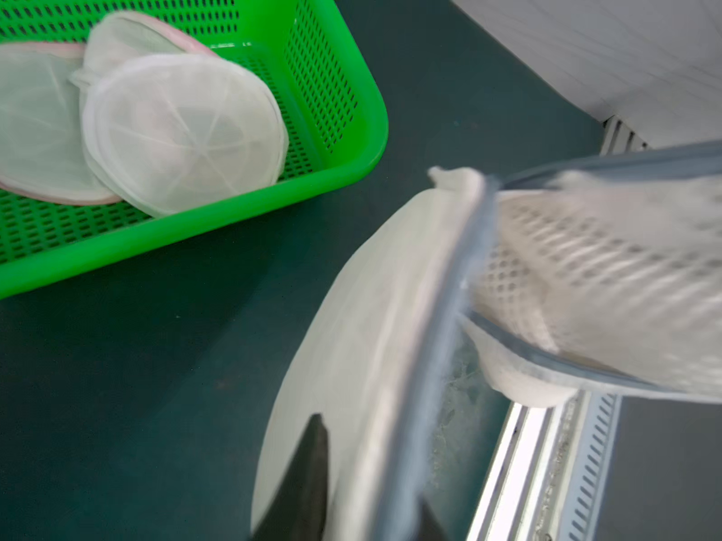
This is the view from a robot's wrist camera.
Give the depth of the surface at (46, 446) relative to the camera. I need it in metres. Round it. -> Approximately 0.21 m.
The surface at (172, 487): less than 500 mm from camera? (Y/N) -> Y.
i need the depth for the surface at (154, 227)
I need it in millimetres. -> Approximately 186 mm.
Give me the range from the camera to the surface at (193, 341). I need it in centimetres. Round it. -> Approximately 26 cm.
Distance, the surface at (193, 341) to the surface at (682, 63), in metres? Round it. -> Approximately 0.72 m.
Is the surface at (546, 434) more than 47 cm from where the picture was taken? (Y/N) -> N.
